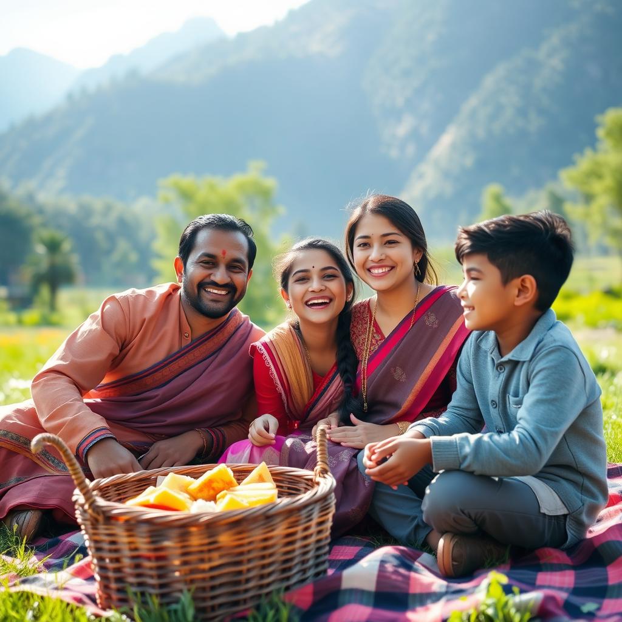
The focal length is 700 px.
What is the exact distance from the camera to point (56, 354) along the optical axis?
380 cm

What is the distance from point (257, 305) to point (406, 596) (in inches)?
1653

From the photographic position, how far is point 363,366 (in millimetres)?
3768

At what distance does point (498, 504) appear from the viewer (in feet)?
8.64

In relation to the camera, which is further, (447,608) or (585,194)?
(585,194)

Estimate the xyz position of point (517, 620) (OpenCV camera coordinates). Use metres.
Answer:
(0.59, 0.89, 2.03)

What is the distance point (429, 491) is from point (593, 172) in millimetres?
39385

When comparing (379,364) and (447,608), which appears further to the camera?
(379,364)

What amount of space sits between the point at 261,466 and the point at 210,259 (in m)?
1.47

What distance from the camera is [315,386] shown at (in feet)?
12.9

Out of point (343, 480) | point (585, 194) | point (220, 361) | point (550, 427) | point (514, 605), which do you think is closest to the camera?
point (514, 605)

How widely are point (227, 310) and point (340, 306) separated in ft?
2.10

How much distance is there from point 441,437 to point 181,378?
1.81 m

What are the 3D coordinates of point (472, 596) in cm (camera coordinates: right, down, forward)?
(52, 91, 225)

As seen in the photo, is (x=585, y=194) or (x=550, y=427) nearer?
(x=550, y=427)

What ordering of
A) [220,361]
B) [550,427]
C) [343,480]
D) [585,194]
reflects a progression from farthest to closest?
[585,194] > [220,361] > [343,480] > [550,427]

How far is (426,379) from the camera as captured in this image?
11.9ft

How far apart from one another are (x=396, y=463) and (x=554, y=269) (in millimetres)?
996

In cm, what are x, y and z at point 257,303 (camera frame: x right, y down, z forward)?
(-335, -48, 4441)

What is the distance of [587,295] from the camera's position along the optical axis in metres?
24.6

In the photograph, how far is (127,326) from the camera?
393 cm

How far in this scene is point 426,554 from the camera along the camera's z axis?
112 inches

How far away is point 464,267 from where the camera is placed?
2.86 meters
